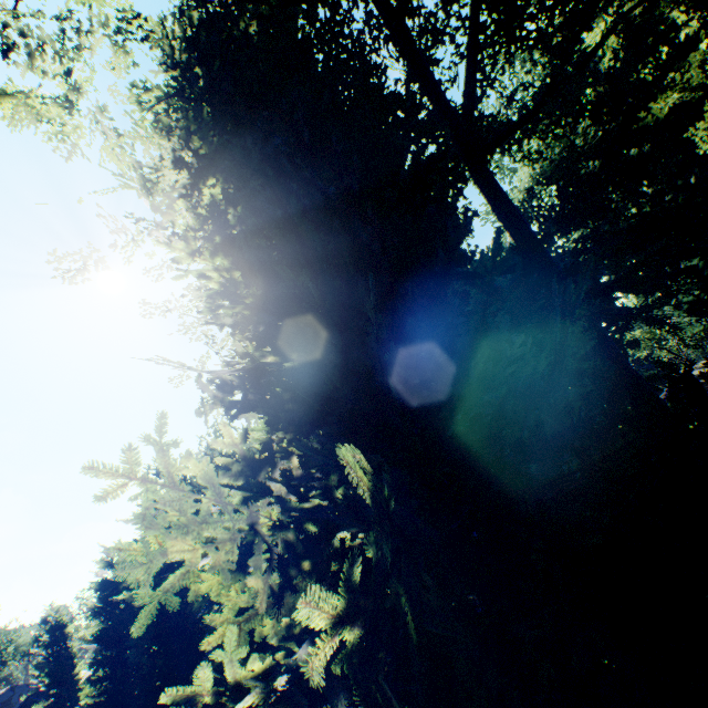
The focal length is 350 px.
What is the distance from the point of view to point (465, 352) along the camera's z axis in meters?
5.76

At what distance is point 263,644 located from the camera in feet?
54.6

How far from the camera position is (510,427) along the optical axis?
402cm

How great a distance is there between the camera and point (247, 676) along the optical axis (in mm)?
3922

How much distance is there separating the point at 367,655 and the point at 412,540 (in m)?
0.88

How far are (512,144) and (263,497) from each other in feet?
106

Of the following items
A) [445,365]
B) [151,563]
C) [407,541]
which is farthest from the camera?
[445,365]

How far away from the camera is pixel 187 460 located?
484cm

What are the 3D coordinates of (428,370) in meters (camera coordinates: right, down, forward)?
(1.51, 0.32, 7.14)

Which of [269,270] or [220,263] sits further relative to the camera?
[220,263]

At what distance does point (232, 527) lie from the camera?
5.22 meters

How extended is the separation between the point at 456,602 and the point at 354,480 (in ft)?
6.59

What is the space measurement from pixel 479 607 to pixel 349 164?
7.60 meters

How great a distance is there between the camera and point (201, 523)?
4.89m

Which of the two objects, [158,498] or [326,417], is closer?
[158,498]

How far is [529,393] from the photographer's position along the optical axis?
374 cm

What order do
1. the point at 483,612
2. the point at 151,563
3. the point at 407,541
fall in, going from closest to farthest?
the point at 407,541 < the point at 483,612 < the point at 151,563

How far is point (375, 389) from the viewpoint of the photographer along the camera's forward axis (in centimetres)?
580

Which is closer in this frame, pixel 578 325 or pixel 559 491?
pixel 578 325

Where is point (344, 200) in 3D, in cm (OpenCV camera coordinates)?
(-16, -260, 600)

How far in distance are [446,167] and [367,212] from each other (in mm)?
3357

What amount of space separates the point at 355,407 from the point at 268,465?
66.5 inches

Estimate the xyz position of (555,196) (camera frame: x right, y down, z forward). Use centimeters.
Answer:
(1389, -1085, 2436)
